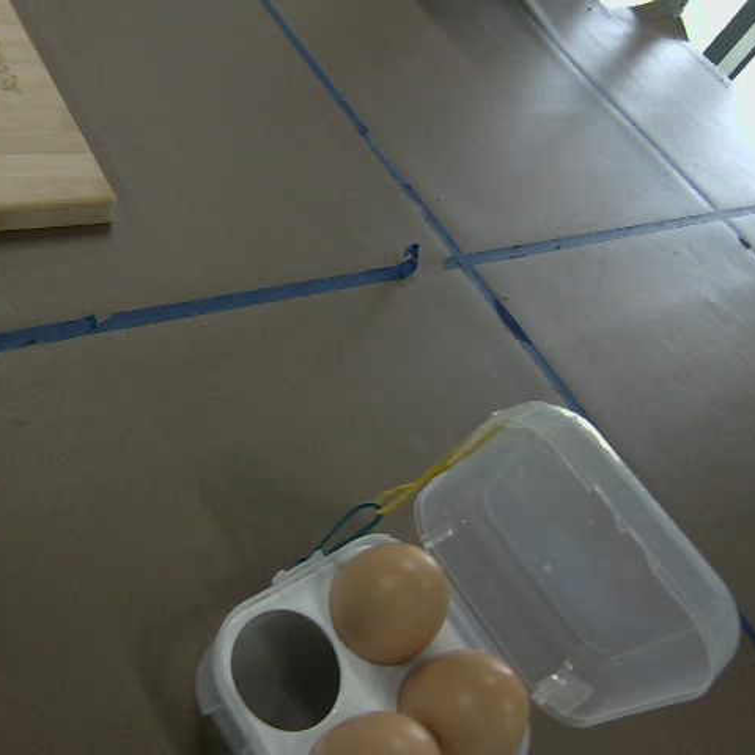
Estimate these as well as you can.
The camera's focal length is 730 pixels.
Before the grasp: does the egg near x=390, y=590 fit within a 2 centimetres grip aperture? No
